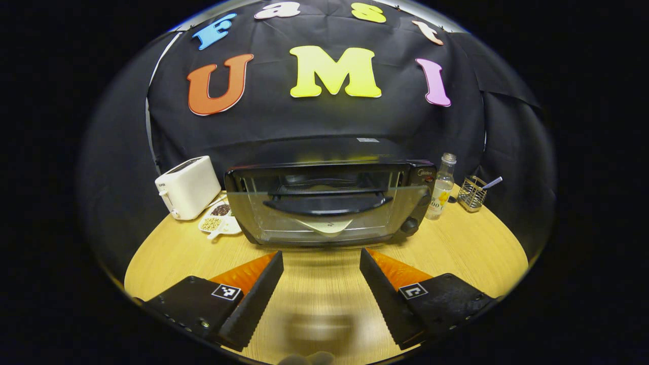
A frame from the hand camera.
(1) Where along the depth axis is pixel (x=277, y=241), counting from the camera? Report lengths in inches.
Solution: 10.0 inches.
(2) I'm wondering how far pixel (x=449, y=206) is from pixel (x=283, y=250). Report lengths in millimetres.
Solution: 445 millimetres.
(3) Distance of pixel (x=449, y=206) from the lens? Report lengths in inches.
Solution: 13.9 inches.
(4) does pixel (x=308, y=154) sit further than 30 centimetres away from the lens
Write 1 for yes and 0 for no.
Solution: 0
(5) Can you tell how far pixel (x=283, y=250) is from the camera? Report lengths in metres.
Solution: 0.274 metres.
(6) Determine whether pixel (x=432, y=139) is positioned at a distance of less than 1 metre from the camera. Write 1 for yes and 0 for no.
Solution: 1
